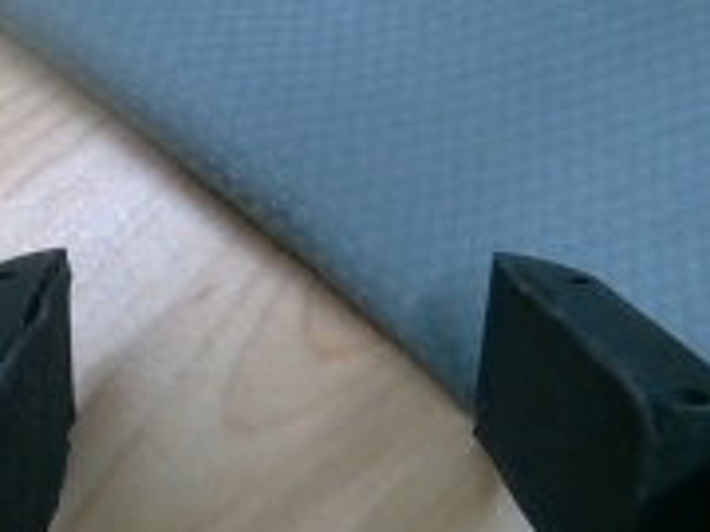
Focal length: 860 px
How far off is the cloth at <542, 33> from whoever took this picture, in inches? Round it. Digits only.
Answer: 5
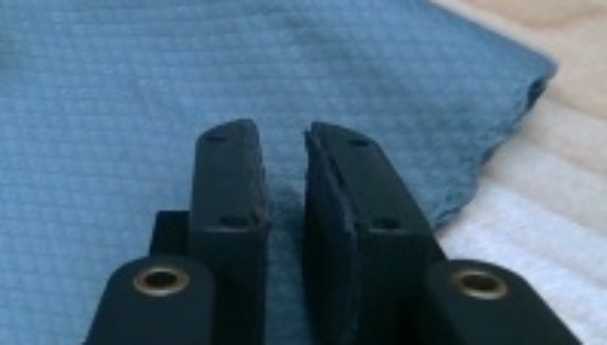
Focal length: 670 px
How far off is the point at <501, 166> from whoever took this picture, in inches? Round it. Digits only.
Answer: 5
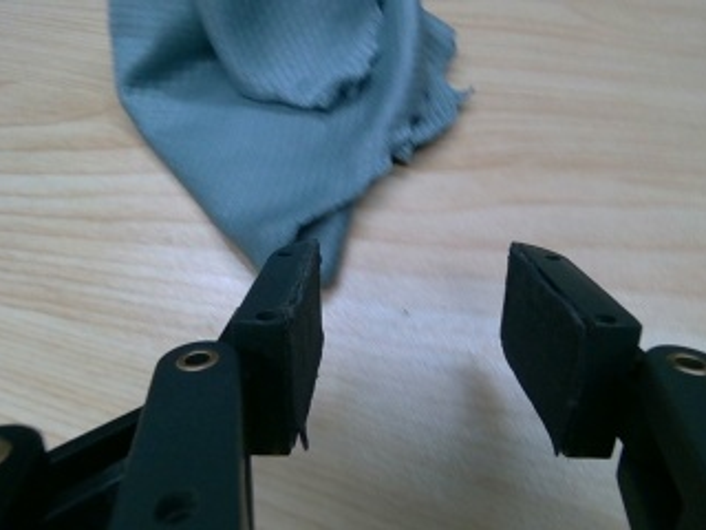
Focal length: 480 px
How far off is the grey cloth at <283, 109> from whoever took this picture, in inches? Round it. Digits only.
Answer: 6
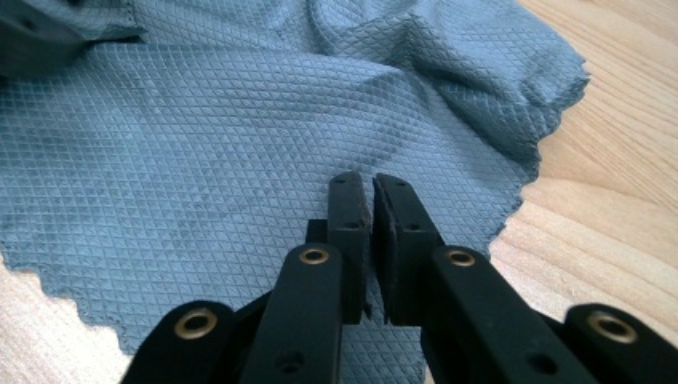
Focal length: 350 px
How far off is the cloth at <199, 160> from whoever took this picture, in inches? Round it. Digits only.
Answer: 4
